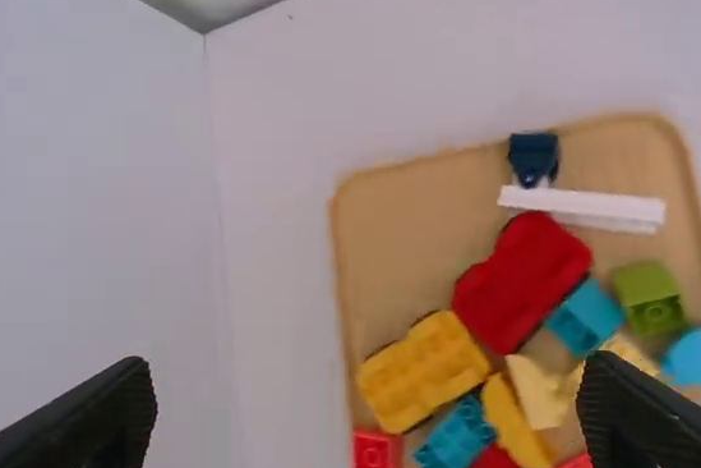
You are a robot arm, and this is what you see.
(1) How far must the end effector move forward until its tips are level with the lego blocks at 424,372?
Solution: 0.197 m.
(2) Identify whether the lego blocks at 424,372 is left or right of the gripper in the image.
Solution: Right.
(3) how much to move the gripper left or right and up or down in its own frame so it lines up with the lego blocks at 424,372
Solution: 0.042 m right, 0.195 m down.
